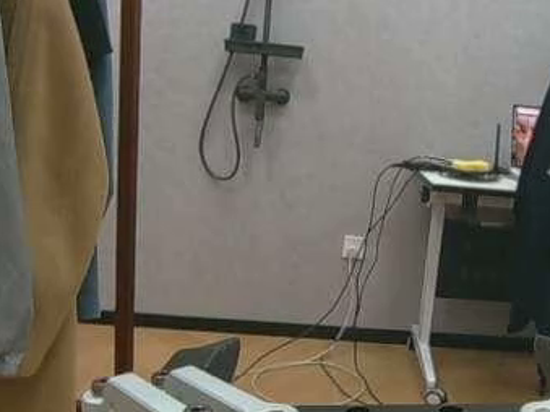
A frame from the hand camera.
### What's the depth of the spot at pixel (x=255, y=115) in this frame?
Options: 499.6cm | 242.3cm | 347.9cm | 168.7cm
242.3cm

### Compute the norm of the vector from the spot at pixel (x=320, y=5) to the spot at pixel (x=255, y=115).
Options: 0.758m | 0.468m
0.468m

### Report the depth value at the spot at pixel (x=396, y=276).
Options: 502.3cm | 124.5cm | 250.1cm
250.1cm

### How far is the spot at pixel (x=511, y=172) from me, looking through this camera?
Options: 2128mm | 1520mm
2128mm

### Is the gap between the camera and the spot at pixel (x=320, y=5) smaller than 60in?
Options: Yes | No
No

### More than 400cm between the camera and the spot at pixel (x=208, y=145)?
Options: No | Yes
No

